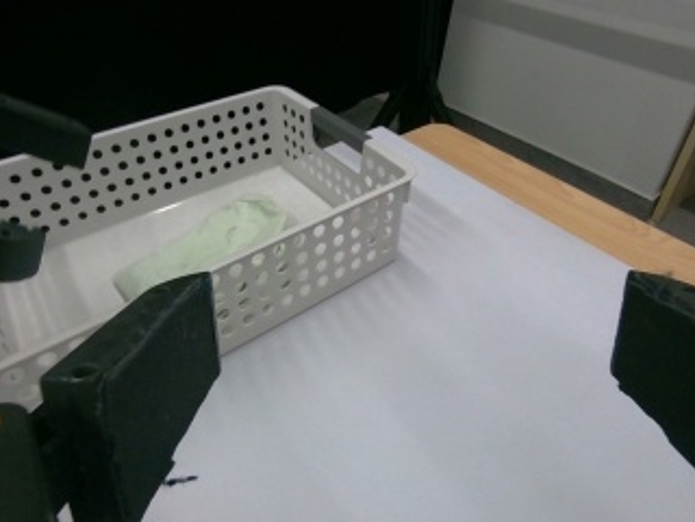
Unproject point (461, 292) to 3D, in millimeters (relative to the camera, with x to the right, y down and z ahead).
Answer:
(87, 24, 356)

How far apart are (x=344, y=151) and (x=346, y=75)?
1000mm

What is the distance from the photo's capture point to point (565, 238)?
396 millimetres

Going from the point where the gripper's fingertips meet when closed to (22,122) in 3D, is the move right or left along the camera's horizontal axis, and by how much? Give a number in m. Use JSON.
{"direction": "left", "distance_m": 0.172}

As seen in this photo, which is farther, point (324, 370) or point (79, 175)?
point (79, 175)

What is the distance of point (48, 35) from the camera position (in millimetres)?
862

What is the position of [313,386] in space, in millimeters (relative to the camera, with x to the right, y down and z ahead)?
(-21, 80, 302)

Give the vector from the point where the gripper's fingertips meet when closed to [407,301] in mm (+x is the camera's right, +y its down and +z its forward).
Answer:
(30, 24, 241)

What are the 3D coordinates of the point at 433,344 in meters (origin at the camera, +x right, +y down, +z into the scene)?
(0.059, 0.057, 0.321)

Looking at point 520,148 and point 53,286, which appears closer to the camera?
point 53,286

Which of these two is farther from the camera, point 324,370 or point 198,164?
point 198,164

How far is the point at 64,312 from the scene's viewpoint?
359mm

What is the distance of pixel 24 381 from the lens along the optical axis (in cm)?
24.2

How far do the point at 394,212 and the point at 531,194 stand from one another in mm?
209

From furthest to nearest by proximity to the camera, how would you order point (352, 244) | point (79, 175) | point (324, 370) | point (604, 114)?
point (604, 114) > point (79, 175) > point (352, 244) > point (324, 370)

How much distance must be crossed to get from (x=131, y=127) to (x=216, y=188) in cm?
9.7

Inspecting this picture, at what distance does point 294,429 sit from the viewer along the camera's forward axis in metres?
0.281

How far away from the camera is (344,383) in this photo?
303 millimetres

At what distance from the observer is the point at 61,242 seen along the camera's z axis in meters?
0.414

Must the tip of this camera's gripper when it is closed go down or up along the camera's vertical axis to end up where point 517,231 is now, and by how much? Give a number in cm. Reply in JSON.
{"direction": "up", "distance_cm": 3.2}

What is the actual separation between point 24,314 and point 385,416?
27.6 cm

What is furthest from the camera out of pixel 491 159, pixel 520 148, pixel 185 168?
pixel 520 148

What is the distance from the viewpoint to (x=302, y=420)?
28.5cm

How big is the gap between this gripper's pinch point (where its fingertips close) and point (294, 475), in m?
0.191

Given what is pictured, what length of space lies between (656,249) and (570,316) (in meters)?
0.150

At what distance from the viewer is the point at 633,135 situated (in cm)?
127.8

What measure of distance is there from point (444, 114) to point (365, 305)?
1221mm
